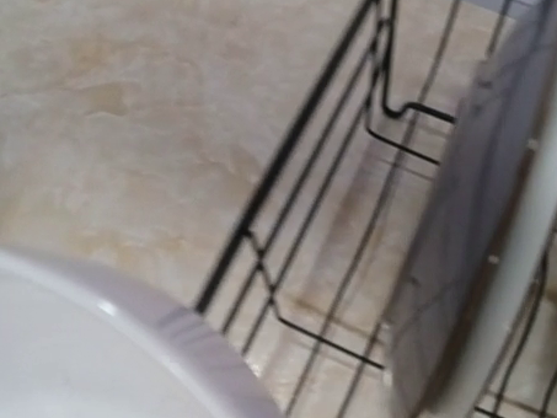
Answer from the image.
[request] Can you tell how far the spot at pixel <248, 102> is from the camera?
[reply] Maybe 43.1 centimeters.
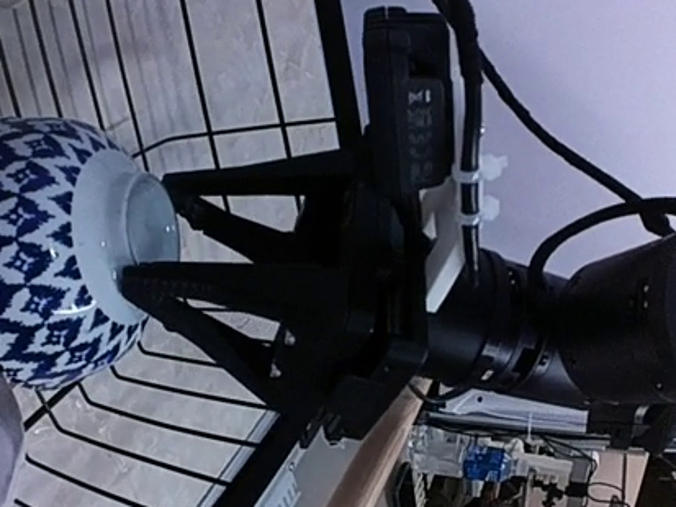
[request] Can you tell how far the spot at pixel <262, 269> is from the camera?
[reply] Maybe 18.8 centimeters.
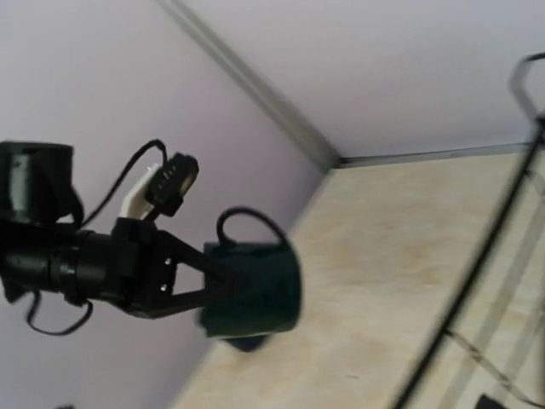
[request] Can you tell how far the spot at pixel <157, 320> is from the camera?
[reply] Maybe 70.0 centimeters.
